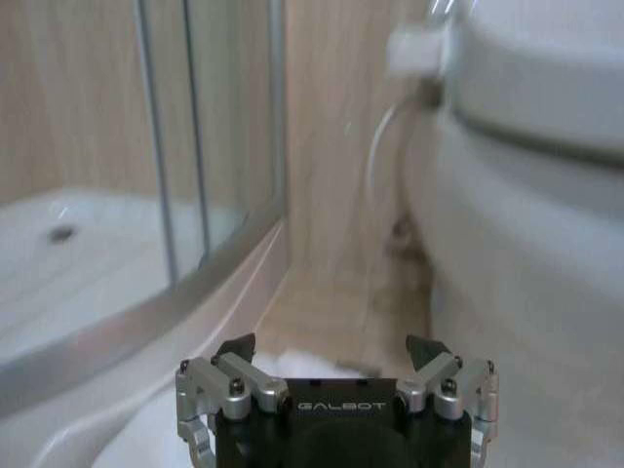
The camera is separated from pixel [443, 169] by 36.7 centimeters.
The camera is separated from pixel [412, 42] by 37.6 centimeters.
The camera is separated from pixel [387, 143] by 79.8 centimeters.
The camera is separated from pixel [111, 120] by 94.5 centimeters.
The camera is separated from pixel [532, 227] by 27.1 centimeters.
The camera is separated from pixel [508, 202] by 29.2 centimeters.
